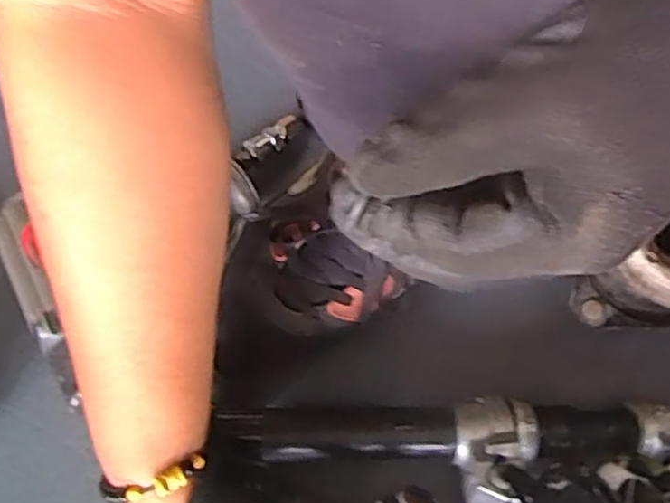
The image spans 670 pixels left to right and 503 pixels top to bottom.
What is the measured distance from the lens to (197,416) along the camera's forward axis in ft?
1.09

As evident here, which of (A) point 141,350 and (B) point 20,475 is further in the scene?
(B) point 20,475

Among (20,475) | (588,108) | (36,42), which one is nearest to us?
(588,108)

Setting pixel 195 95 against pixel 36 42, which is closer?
pixel 36 42

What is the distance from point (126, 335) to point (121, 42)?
5.06 inches

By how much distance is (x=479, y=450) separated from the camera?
0.40m

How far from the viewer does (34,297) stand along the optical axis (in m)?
0.43

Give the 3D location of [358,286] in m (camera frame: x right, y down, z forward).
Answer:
(0.015, 0.022, 0.426)

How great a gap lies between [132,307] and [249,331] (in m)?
0.13

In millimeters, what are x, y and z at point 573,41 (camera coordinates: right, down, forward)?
(64, -56, 175)

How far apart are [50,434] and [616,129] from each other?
0.42 m

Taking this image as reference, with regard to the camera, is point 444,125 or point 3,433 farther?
point 3,433

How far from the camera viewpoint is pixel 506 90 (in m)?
0.18

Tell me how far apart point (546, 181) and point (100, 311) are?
20.6 centimetres

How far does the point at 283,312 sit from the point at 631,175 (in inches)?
10.96

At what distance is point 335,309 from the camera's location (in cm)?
42.1

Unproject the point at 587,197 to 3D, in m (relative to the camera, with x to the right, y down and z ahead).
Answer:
(0.071, -0.015, 0.186)

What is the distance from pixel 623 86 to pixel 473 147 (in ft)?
0.14

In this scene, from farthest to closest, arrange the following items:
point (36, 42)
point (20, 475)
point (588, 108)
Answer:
point (20, 475) → point (36, 42) → point (588, 108)

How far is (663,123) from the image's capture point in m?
0.17

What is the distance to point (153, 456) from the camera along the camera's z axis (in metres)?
0.32

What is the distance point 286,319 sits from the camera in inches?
16.81

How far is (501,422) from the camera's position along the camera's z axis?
1.351 ft
